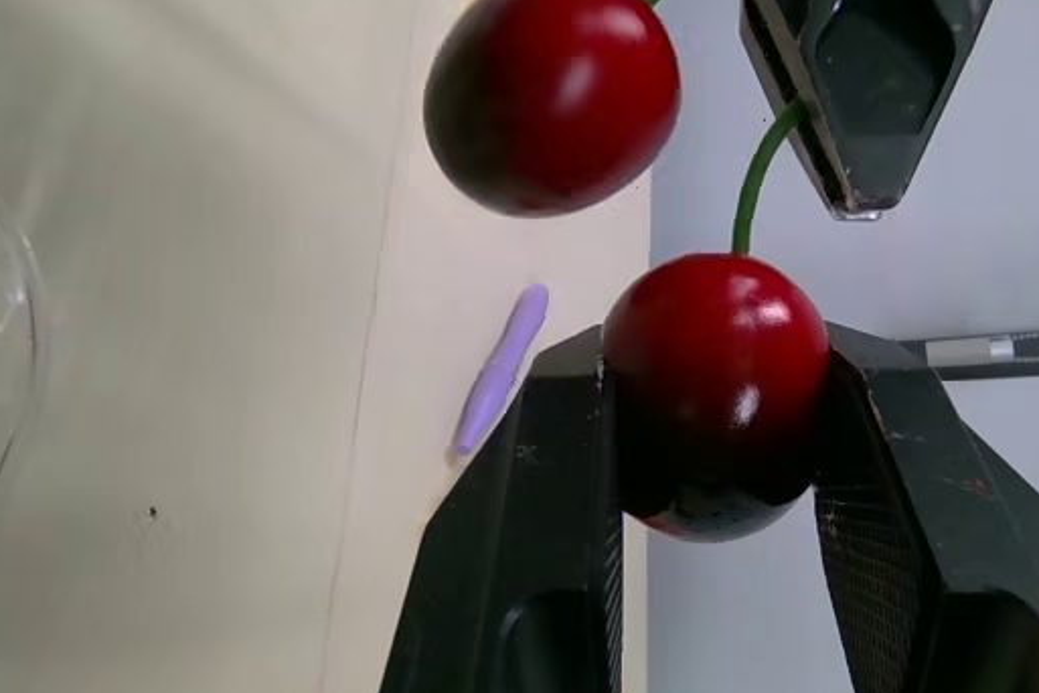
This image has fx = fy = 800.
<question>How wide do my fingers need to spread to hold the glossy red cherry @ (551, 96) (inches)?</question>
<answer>1.2 inches.</answer>
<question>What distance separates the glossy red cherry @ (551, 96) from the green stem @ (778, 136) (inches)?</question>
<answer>1.2 inches.</answer>
